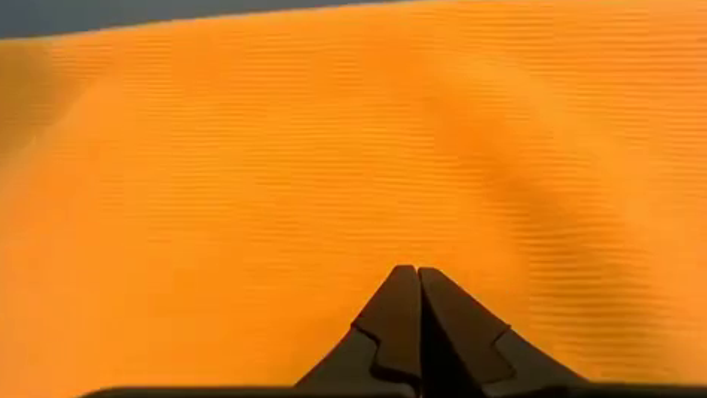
From the camera's viewpoint, the farther of pixel column 369, row 200 and pixel column 127, row 66 is pixel column 127, row 66.
The distance between the lens and the yellow weave at pixel column 334, row 160 is 14.9 cm.
Pixel column 20, row 388 and the yellow weave at pixel column 334, row 160 sit about 12.3 cm from each other.
From where the picture was taken, pixel column 20, row 388 is about 15.2 cm away.
Seen from the camera, pixel column 561, row 158 lies at a depth of 13.6 cm.
